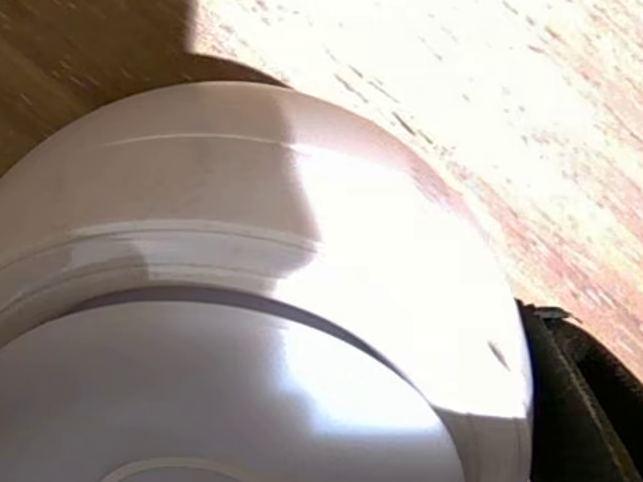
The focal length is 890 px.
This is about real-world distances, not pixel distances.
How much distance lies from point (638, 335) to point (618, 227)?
0.82 inches

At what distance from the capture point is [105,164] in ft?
0.333

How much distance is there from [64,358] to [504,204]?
9.1 centimetres

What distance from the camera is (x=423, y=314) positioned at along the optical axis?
0.097 metres

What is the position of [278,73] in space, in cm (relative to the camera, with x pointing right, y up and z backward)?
(-0.8, 2.7, -15.1)

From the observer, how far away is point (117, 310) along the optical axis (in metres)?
0.091

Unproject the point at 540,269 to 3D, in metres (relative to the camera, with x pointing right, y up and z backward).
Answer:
(0.036, -0.005, -0.166)

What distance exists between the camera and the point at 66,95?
14.9 centimetres

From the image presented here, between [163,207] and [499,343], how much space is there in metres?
0.040

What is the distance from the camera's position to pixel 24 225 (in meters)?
0.097

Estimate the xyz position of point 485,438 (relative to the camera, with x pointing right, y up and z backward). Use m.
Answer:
(0.017, -0.022, -0.101)

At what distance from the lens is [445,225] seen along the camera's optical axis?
0.109 metres

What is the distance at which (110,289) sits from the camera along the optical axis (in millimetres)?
92

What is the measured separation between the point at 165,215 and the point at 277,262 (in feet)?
0.043

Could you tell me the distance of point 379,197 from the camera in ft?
0.344

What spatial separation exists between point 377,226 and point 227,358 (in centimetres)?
2.2

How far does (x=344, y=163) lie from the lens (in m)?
0.107
